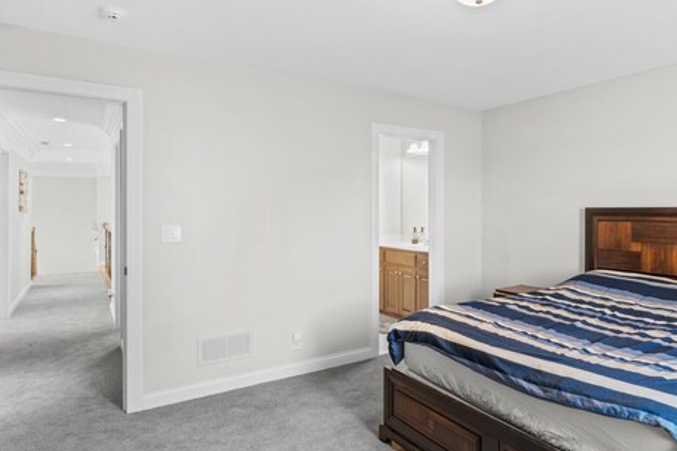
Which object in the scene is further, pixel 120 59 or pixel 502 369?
pixel 120 59

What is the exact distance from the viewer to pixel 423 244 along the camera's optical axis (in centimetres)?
534

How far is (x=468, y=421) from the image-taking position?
6.94ft

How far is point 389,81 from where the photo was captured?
3.84 meters

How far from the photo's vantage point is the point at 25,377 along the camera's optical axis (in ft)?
13.0

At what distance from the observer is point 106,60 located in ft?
10.3

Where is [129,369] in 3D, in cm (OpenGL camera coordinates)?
(-139, -97, -322)

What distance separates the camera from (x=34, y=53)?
9.65 ft

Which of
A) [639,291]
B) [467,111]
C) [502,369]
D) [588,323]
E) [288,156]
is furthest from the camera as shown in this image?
[467,111]

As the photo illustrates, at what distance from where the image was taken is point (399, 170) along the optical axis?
20.9ft

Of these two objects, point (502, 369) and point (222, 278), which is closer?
point (502, 369)

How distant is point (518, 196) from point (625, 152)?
3.60 feet

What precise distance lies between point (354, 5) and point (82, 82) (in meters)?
1.82

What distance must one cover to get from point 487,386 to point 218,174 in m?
2.41

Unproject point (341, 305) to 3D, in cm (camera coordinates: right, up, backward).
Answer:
(3, -71, -407)

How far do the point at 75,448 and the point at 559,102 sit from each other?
445 centimetres

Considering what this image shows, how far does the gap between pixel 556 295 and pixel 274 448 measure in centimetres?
210

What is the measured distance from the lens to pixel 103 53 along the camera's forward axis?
3123 millimetres

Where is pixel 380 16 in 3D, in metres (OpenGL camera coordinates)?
(0.25, 1.19, -2.61)

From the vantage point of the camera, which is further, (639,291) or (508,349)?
(639,291)

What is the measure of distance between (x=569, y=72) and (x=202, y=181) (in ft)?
9.68

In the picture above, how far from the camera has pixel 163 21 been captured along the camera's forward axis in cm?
278

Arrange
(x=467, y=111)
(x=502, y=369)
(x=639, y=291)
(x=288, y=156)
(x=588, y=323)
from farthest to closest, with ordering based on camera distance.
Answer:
(x=467, y=111)
(x=288, y=156)
(x=639, y=291)
(x=588, y=323)
(x=502, y=369)
